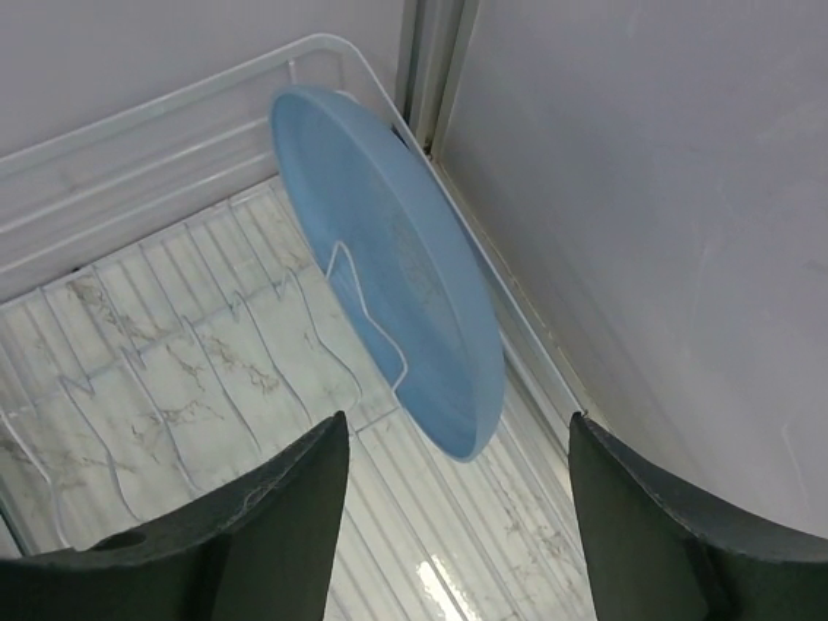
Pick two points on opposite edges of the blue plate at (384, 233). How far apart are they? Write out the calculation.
Real size ≈ 16.0 cm
Opposite edges: (302, 86), (493, 429)
Size in the image = √((493 − 302)² + (429 − 86)²) = 393 px
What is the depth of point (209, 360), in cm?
36.9
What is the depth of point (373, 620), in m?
0.36
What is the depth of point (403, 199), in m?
0.19
